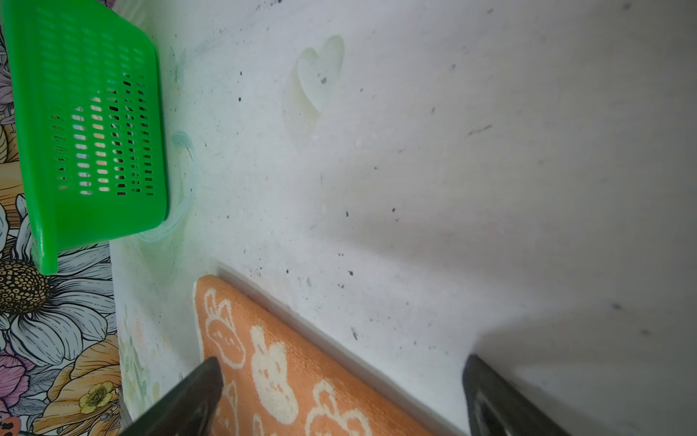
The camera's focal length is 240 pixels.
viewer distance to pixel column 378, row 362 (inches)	4.9
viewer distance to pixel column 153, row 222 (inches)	10.7
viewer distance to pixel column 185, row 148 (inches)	9.4
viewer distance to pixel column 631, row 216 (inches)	2.7
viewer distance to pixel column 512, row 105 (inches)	3.2
